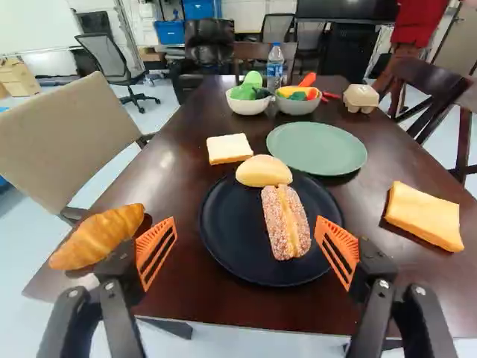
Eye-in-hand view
How wide must the gripper open to fit around the sugar-dusted long bread located at x=285, y=216, in meters? -> 0.061m
Does the dark plate located at x=234, y=235 or the green plate located at x=315, y=148 sit farther from the camera? -> the green plate
How much length does the sugar-dusted long bread located at x=285, y=216 have, in meters? -> 0.116m
From where this photo was taken, how far away is the sugar-dusted long bread located at x=285, y=216, in meters? -> 0.264m
